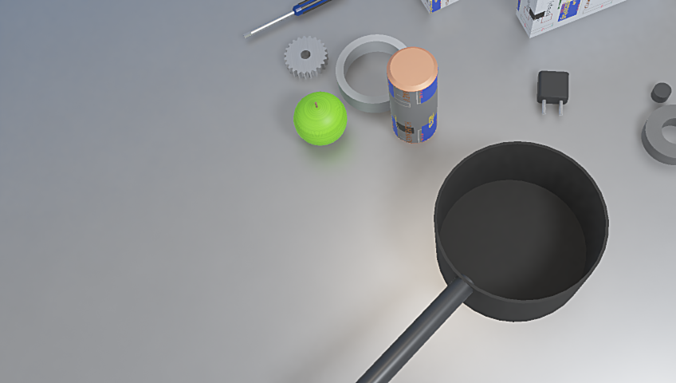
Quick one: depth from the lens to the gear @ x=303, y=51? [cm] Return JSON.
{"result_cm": 97.2}
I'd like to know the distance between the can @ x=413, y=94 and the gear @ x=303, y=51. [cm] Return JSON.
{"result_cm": 21.7}
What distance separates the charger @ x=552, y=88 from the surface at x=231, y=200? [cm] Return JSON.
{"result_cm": 39.6}
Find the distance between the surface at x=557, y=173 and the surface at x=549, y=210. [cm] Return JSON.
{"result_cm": 5.5}
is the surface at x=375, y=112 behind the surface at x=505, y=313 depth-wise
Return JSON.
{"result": true}
